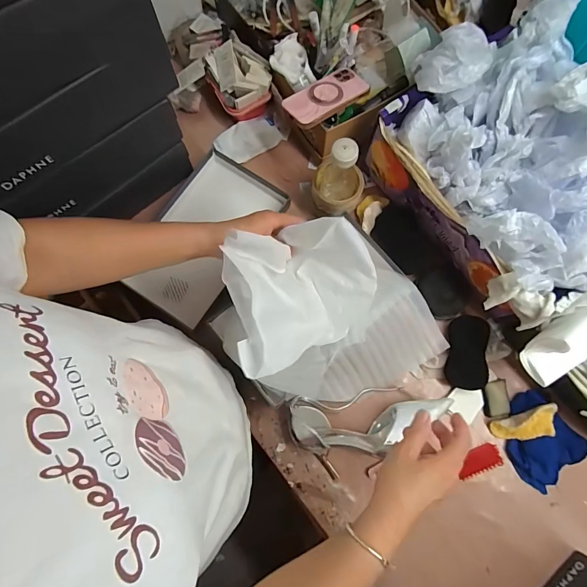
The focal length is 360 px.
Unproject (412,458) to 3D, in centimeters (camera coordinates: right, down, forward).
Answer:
(11.9, 16.5, 35.6)

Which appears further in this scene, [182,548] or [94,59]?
[94,59]

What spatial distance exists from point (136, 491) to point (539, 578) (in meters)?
0.66

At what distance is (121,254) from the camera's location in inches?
15.79

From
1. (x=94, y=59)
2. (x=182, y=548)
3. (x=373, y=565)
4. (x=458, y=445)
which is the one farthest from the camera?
(x=94, y=59)

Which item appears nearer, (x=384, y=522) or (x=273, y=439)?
(x=384, y=522)

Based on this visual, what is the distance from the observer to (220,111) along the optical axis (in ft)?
2.50

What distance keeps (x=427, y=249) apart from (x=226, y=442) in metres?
0.47

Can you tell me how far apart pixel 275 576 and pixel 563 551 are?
0.52 m

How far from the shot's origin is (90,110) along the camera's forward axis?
1.527 ft

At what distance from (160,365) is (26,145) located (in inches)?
13.37

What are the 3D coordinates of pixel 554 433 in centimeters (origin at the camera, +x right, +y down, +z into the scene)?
(41.5, 22.3, 56.6)

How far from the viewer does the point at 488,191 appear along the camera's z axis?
0.54m

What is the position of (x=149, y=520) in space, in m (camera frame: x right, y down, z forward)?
(-0.092, 0.145, 0.227)

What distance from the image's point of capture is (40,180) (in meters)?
0.49

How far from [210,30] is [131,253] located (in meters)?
0.57

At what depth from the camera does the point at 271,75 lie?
65.3cm

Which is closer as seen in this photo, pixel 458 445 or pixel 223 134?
pixel 458 445

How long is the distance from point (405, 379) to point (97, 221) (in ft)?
1.74

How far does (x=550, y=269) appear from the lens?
49.6 centimetres

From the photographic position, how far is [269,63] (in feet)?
2.10

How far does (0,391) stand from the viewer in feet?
0.66

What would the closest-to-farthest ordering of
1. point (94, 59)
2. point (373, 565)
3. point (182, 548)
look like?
point (182, 548) → point (373, 565) → point (94, 59)
